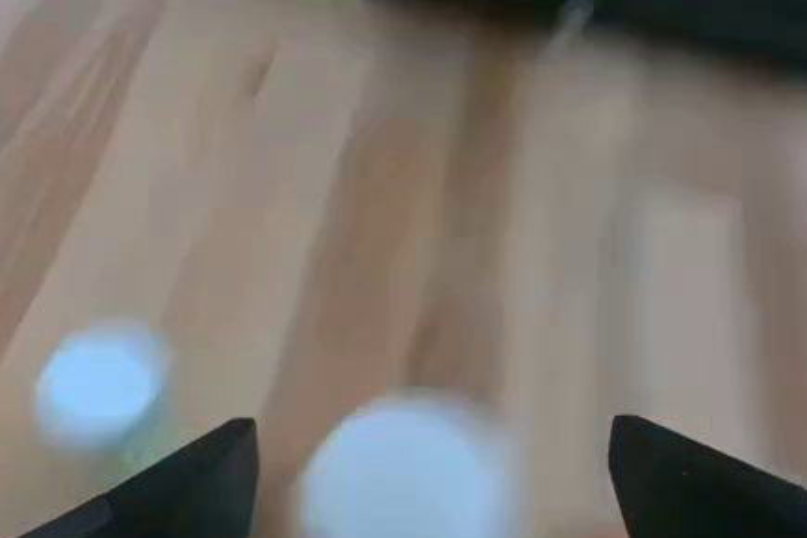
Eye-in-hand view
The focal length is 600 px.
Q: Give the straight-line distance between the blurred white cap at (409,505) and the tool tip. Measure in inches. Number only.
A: 0.8
